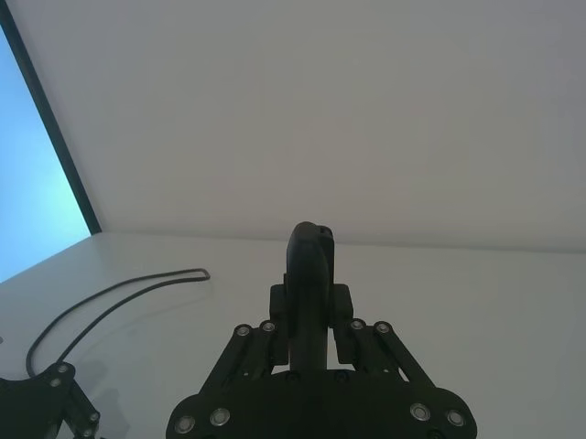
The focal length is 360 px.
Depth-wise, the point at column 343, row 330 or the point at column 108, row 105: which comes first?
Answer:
The point at column 343, row 330.
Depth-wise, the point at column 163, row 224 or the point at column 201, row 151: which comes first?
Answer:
The point at column 201, row 151.
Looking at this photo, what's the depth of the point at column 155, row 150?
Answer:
Approximately 25.4in.
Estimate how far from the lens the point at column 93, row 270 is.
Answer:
Approximately 23.3in.
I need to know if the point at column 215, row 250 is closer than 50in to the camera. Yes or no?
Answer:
Yes.
